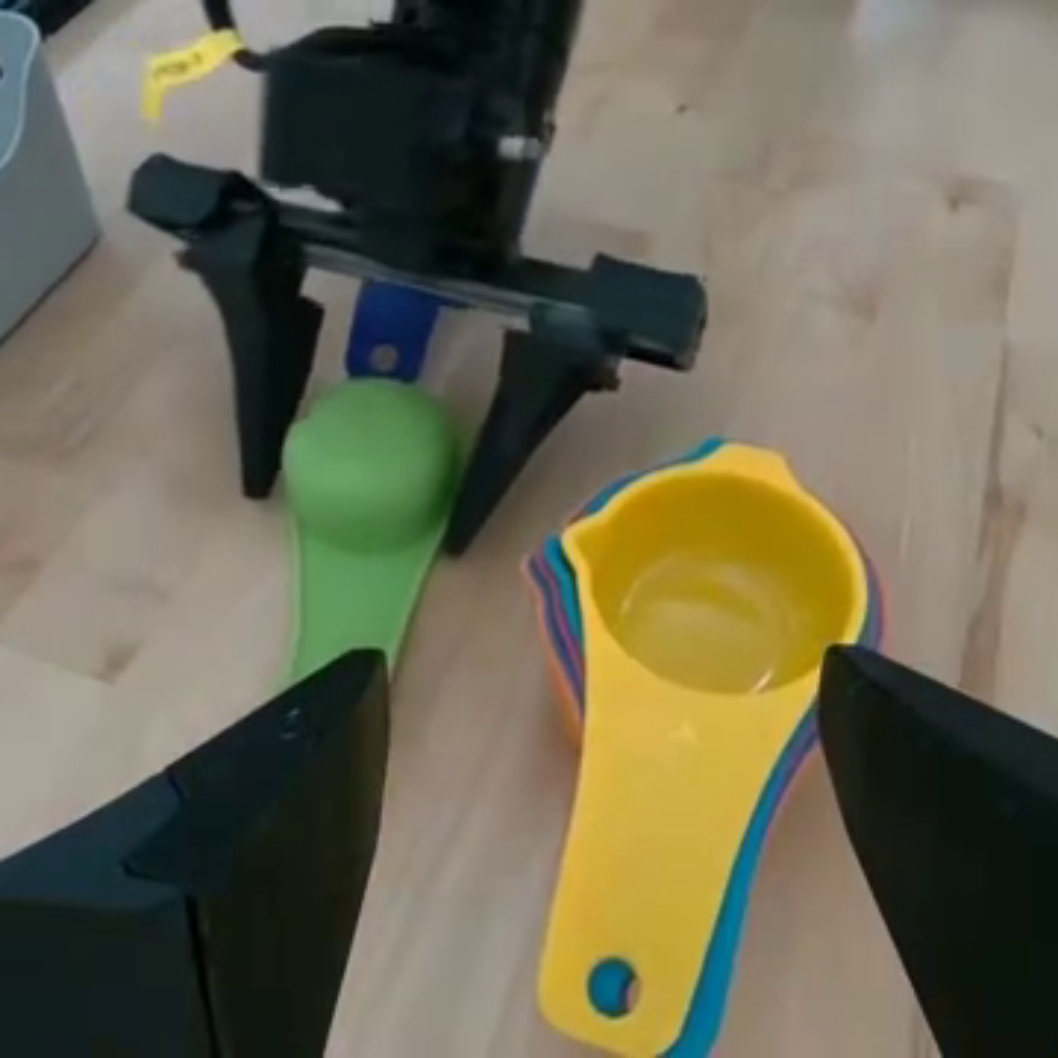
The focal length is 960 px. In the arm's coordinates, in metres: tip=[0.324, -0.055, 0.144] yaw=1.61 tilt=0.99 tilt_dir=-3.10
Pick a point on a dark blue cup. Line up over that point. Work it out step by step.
Dark blue cup: pixel (392, 324)
Where the gripper would land: (568, 940)
Gap right in the picture ≈ -0.058 m
Gap up in the picture ≈ 0.224 m
Picture right, in the arm's axes = (cos(yaw), sin(yaw)) = (cos(1.61), sin(1.61)) = (-0.039, 0.999)
Picture up, in the arm's axes = (-sin(yaw), cos(yaw)) = (-0.999, -0.039)
Move = gap right × picture right + gap up × picture up = -0.058 × (-0.039, 0.999) + 0.224 × (-0.999, -0.039) = (-0.222, -0.067) m
Target = tip + move = (0.324, -0.055) + (-0.222, -0.067) = (0.102, -0.122) m
Distance to move = √((-0.222)² + (-0.067)²) = 0.232 m
Lined up before the move (within 0.02 m)? 0.232 ≥ 0.02, so no
